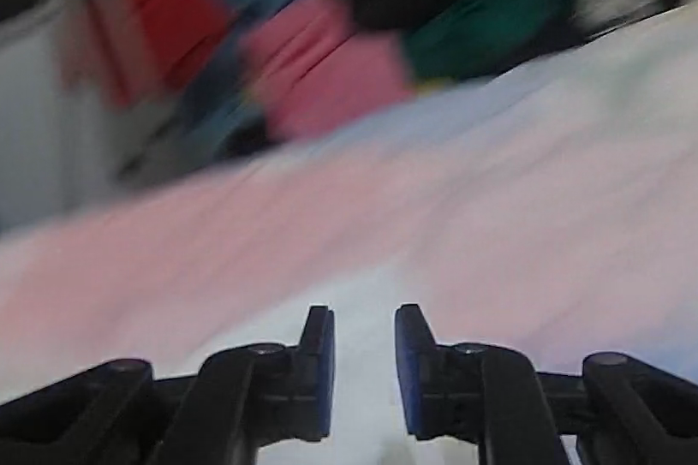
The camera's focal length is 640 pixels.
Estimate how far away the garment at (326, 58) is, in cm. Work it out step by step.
Physical size ~ 33.3 cm
Endpoints: (250, 90), (386, 35)
Size in the image = sqrt((386 - 250)**2 + (90 - 35)**2) = 147 px
Distance from the camera = focal length * physical size / size in the image = 640 * 33.3 / 147 = 145.0 cm
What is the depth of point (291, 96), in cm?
138.4
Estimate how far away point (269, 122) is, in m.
1.381
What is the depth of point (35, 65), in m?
1.610
